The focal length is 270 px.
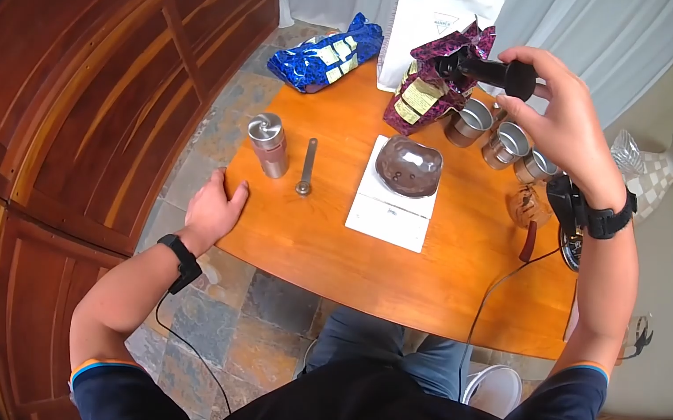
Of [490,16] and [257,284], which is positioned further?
[257,284]

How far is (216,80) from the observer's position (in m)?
1.324

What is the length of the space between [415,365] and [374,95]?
0.622 meters

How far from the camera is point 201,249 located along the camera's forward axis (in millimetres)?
374

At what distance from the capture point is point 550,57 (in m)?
0.150

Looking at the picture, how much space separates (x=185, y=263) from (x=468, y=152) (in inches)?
22.07

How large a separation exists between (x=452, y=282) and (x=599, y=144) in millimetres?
335

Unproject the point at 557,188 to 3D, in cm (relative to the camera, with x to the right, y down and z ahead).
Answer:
(21.7, -2.1, 20.2)

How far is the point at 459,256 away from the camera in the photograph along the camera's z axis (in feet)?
1.436

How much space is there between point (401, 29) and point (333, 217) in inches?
14.24

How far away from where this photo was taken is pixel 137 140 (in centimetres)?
93.5

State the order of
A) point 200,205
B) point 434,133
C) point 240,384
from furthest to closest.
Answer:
point 240,384
point 434,133
point 200,205

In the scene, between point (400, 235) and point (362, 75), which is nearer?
point (400, 235)

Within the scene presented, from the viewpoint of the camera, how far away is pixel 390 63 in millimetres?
481

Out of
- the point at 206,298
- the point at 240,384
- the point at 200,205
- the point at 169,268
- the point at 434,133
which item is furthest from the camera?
the point at 206,298

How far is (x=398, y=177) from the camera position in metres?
0.437

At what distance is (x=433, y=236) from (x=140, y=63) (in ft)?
3.894

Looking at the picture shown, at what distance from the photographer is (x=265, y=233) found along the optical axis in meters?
0.436

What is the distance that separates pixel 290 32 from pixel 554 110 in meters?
1.915

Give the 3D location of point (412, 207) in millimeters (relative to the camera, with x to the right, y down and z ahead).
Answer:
(126, -5, 443)

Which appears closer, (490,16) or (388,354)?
(490,16)

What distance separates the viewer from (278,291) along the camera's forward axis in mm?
1109

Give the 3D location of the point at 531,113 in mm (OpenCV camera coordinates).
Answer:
(173, -87, 187)
